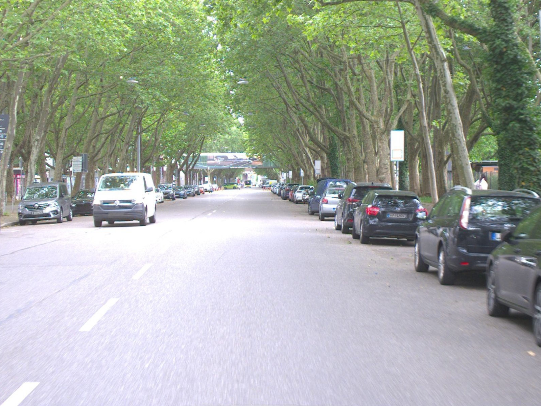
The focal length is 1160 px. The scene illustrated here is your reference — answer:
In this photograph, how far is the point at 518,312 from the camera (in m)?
13.7

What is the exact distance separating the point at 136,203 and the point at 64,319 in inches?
1143

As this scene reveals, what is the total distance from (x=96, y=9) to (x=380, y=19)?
16020 millimetres

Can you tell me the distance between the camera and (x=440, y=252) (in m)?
19.2

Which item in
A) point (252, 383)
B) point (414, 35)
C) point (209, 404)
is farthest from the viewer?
point (414, 35)

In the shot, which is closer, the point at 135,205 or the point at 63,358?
the point at 63,358

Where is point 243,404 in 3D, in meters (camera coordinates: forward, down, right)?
(8.00, 1.38, -0.18)

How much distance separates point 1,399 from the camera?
8132mm

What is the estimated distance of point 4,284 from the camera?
17.2m

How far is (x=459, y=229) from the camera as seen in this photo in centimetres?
1764

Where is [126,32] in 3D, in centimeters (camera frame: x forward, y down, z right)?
(5583, -816, -696)

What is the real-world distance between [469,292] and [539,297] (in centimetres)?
530

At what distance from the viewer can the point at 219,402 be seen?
8096 mm

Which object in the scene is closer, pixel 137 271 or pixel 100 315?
pixel 100 315

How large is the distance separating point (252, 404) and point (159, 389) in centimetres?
87

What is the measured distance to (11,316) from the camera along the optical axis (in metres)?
13.1

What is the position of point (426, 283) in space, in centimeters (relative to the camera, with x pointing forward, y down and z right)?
(1805, 125, 242)

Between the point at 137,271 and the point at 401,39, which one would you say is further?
the point at 401,39

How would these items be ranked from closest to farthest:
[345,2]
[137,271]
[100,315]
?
[100,315] → [137,271] → [345,2]

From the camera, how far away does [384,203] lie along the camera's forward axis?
2978 centimetres

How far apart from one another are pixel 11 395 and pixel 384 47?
43438 millimetres

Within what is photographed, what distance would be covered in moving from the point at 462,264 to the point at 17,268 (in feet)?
24.9

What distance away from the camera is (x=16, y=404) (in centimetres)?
787
